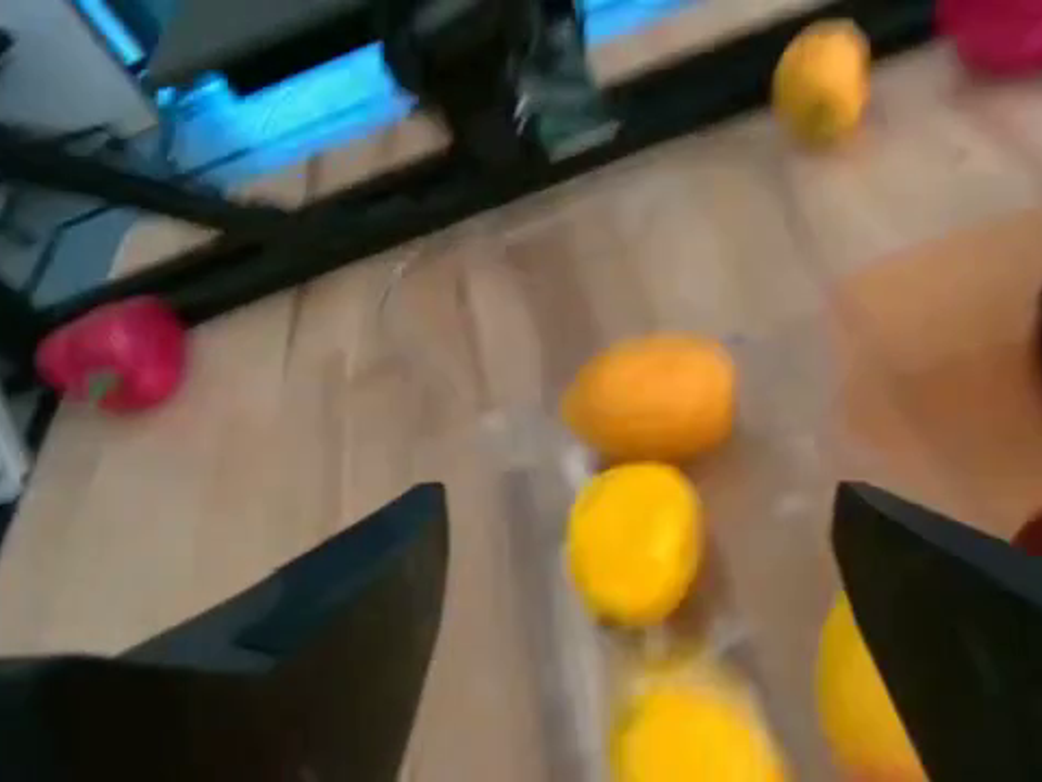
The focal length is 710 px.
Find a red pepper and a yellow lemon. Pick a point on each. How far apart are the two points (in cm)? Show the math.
Red pepper: at (109, 359), depth ≈ 44.2 cm
Yellow lemon: at (634, 511), depth ≈ 26.5 cm
Difference across the image ≈ 32.6 cm
Depth difference = 44.2 − 26.5 = 17.7 cm
Distance = √(difference across the image² + depth difference²) = √(32.6² + 17.7²) = 37.1 cm
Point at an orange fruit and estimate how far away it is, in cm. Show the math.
Pixel: (650, 394)
Edge pixels: (563, 397), (732, 397)
Span in the image = 732 − 563 = 169 px
Physical span ≈ 7.3 cm
Distance from the camera = focal length × physical span ÷ span in the image = 710 × 7.3 ÷ 169 = 30.7 cm
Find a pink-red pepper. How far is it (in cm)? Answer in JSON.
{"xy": [1012, 35], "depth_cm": 40.1}
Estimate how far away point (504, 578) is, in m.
0.318
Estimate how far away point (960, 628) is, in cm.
7.7
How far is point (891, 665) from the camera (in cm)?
9.1
